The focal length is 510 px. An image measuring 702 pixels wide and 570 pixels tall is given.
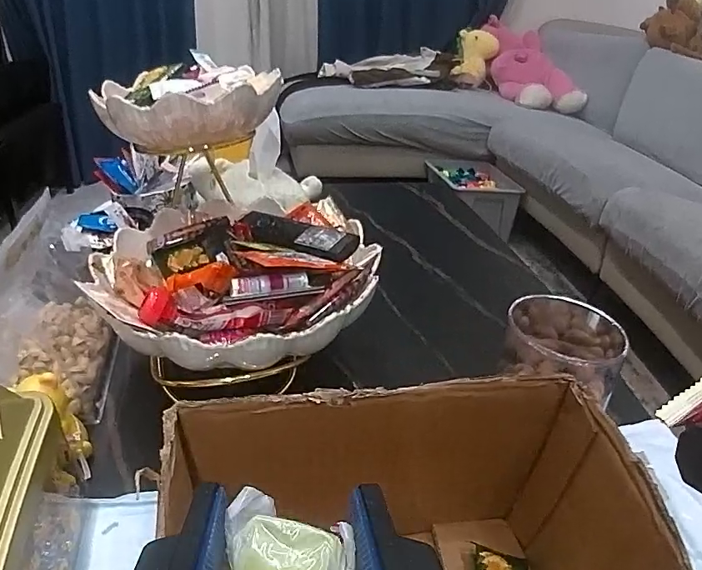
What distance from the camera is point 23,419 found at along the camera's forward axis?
275mm

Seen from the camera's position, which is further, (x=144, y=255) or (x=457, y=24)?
(x=457, y=24)

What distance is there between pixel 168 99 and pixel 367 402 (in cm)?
30.6

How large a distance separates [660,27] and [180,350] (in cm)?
216.6

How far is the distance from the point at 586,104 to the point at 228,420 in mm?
2242

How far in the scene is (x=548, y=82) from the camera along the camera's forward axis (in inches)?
79.05

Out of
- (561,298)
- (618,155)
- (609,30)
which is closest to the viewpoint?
(561,298)

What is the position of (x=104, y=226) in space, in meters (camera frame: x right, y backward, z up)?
(-0.316, -0.613, 0.086)

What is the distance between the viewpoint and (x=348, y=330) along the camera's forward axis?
1.875ft

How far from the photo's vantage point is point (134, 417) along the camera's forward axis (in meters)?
0.434

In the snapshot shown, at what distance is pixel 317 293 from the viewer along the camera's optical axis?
429 mm

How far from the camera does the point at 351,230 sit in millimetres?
537

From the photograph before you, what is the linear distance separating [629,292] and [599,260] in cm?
14.5

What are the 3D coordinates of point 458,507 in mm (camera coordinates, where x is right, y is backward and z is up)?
(78, -326, -151)

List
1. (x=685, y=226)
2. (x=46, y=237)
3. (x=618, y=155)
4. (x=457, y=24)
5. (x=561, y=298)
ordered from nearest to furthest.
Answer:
(x=561, y=298) → (x=46, y=237) → (x=685, y=226) → (x=618, y=155) → (x=457, y=24)

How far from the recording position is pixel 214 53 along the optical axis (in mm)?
2162

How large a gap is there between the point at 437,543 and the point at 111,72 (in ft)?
7.932

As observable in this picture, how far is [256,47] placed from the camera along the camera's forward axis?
2.199 m

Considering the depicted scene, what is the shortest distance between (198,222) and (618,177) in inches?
44.82

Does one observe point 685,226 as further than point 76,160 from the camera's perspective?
No

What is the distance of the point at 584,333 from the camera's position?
370mm

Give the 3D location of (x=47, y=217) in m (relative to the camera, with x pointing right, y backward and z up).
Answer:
(-0.324, -0.487, 0.085)

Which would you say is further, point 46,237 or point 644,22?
point 644,22
